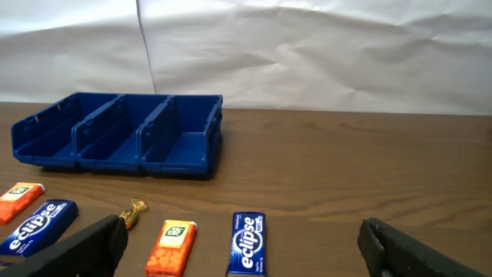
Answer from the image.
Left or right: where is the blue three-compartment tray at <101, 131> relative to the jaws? Relative to my fingers, the blue three-compartment tray at <101, 131> is on my left.
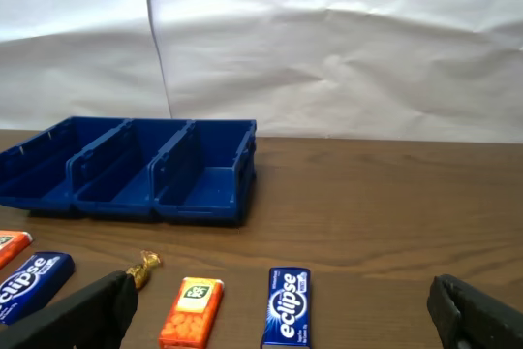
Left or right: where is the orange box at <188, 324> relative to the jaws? Relative to my fingers, the orange box at <188, 324> is on my left.
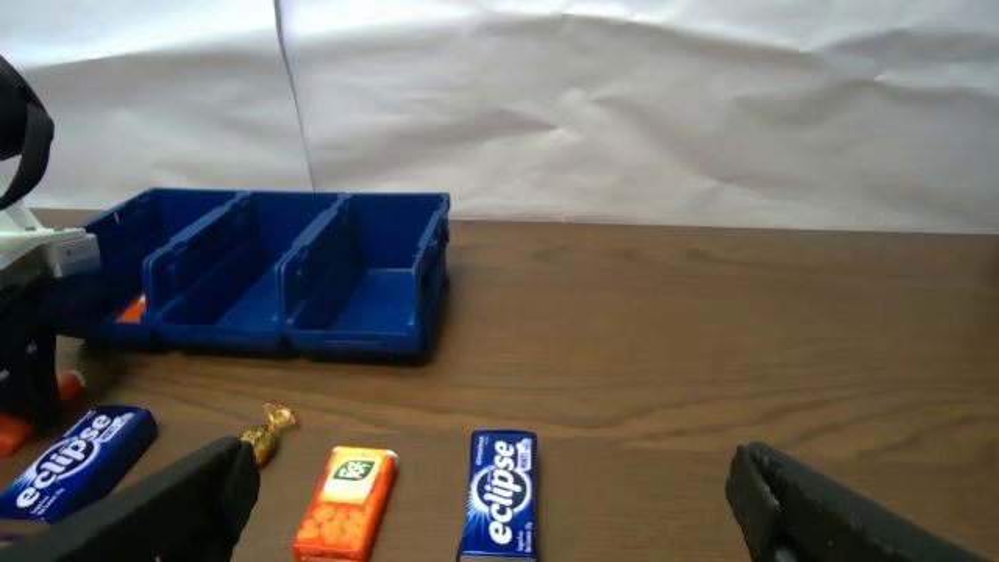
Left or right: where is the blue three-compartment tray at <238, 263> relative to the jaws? Relative to my fingers, the blue three-compartment tray at <238, 263> is on my left.
